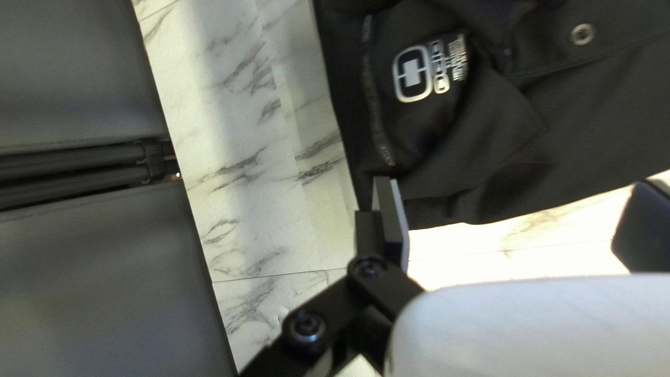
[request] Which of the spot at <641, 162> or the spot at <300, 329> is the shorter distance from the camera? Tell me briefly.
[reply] The spot at <300, 329> is closest.
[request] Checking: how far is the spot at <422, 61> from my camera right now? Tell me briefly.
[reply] That's 27 centimetres.
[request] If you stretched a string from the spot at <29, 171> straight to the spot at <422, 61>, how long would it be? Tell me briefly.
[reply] Approximately 35 centimetres.
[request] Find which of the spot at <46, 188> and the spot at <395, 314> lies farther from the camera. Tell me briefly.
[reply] The spot at <46, 188> is further away.
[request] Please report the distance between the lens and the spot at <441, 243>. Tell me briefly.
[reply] The depth is 35 centimetres.
